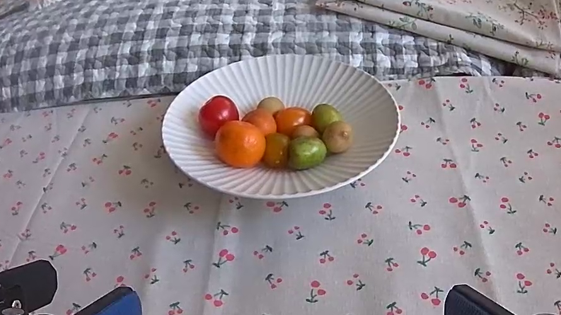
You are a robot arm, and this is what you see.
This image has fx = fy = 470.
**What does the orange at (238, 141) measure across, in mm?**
Something like 42 mm.

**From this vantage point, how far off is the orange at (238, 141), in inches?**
The camera is 15.4 in from the orange at (238, 141).

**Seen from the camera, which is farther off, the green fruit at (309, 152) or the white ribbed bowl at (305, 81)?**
Farther: the white ribbed bowl

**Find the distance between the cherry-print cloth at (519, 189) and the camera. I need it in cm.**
38.3 cm from the camera.

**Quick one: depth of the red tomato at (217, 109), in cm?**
It's about 42.2 cm away.

